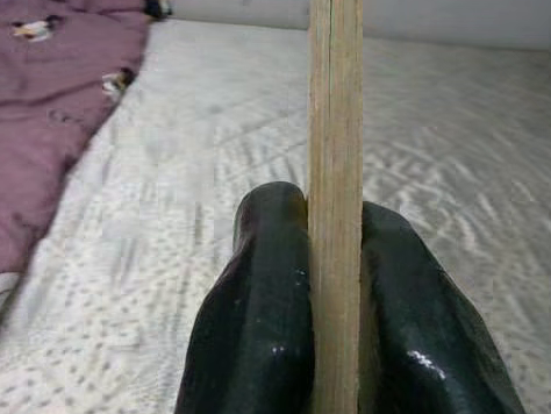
quick q: the spot at pixel column 235, row 158 under 100 centimetres from the cam? (yes/no)
Answer: Yes.
What's farther from the viewpoint: the spot at pixel column 482, row 94 or the spot at pixel column 294, row 114?
Answer: That would be the spot at pixel column 482, row 94.
More than 100 centimetres between the camera and the spot at pixel column 35, row 157? (yes/no)
Answer: No.
If you measured from the camera, how much farther would the spot at pixel column 79, row 37 be than the spot at pixel column 26, row 313?
Answer: 52.4 centimetres farther.
Calculate the distance from the spot at pixel column 26, row 313 to the spot at pixel column 79, row 37.
Answer: Around 72.9 centimetres.
please estimate depth for the spot at pixel column 69, row 294
Answer: That's 52.0 centimetres.
